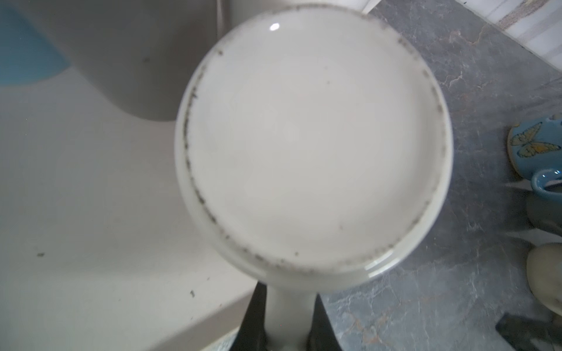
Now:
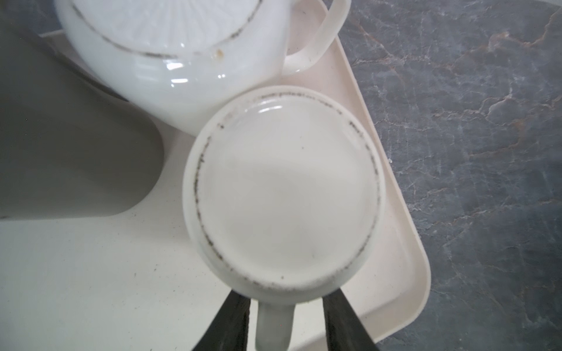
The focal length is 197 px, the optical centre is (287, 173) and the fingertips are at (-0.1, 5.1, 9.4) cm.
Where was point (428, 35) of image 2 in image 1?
[414, 20]
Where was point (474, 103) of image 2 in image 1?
[442, 77]
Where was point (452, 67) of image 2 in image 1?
[429, 48]
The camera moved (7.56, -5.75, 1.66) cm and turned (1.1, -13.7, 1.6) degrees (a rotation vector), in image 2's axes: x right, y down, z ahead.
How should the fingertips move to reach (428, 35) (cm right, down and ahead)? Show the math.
Same point in image 1: (414, 20)
Lens distortion: small
With the camera's turn undone = (414, 20) rotated by (-1.1, 13.7, -1.6) degrees = (486, -11)
Parallax in x = 486 - 428 = 58 px
Pixels from centre = 486 - 287 = 199 px
Depth = (focal length × move right - pixels from centre × move ahead) / parallax = (197 × 7.56 - 199 × 1.66) / 58 = (1489.32 - 330.34) / 58 = 1158.98 / 58 = 20.0 cm
Right of the camera ≈ 14.3 cm
Down from the camera ≈ -13.2 cm
Offset = (right, down, depth) - fingertips = (14.3, -13.2, 20.0) - (-0.1, 5.1, 9.4) = (14.4, -18.3, 10.6) cm
Between the fingers? no
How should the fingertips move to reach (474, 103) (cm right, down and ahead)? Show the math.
Same point in image 1: (442, 77)
Lens distortion: small
With the camera's turn undone = (442, 77) rotated by (-1.1, 13.7, -1.6) degrees = (532, 51)
Parallax in x = 532 - 474 = 58 px
Pixels from centre = 532 - 287 = 245 px
Depth = (focal length × move right - pixels from centre × move ahead) / parallax = (197 × 7.56 - 245 × 1.66) / 58 = (1489.32 - 406.7) / 58 = 1082.62 / 58 = 18.7 cm
Right of the camera ≈ 17.9 cm
Down from the camera ≈ -6.2 cm
Offset = (right, down, depth) - fingertips = (17.9, -6.2, 18.7) - (-0.1, 5.1, 9.4) = (18.0, -11.3, 9.3) cm
Between the fingers? no
